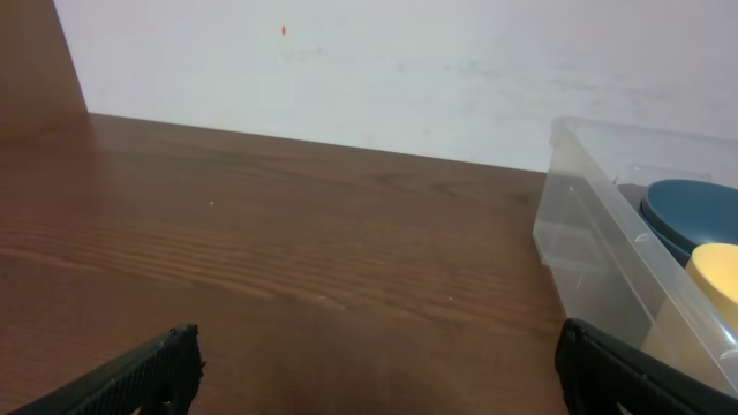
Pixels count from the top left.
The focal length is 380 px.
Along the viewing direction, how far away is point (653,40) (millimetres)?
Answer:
around 492 mm
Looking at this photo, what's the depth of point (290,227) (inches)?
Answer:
around 16.3 in
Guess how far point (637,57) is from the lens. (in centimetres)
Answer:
around 50.3 cm
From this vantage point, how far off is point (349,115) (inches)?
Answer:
around 23.3 in
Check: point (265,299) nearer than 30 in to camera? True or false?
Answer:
true
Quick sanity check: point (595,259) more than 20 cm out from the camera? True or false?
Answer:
true
